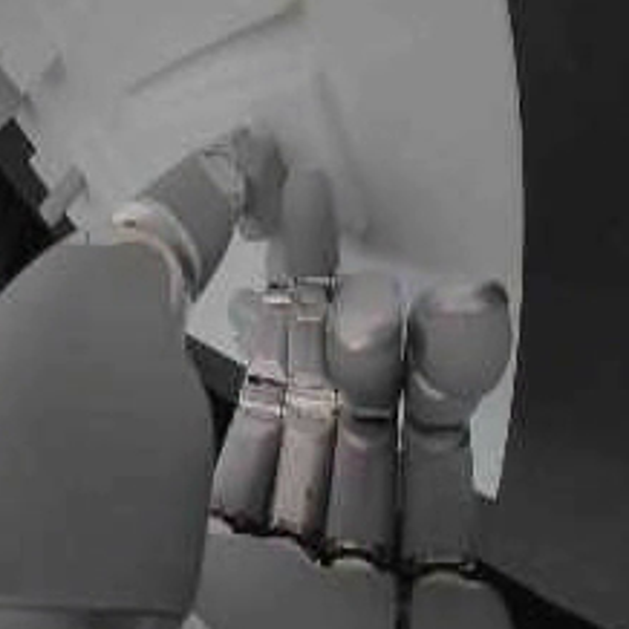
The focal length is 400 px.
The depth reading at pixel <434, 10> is 0.079 m.
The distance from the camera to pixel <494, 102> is 0.087 m.
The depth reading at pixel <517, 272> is 0.116 m.
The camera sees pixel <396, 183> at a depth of 0.121 m.
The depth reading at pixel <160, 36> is 0.117 m.
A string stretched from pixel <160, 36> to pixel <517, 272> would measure 0.132 m.
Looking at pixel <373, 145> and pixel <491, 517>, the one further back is pixel <491, 517>.
